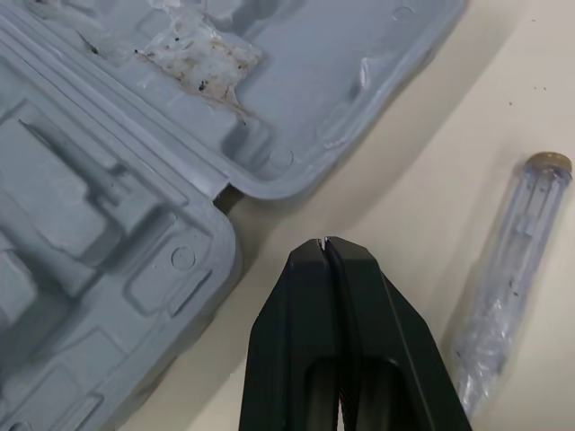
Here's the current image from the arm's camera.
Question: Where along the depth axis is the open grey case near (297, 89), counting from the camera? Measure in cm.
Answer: 13.3 centimetres

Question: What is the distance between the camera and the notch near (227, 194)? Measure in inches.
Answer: 4.6 inches

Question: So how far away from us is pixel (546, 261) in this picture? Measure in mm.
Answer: 112 millimetres

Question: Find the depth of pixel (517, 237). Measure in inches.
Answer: 4.5 inches

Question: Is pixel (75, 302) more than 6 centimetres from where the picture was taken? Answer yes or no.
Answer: yes

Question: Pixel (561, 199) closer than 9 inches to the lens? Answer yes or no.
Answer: yes

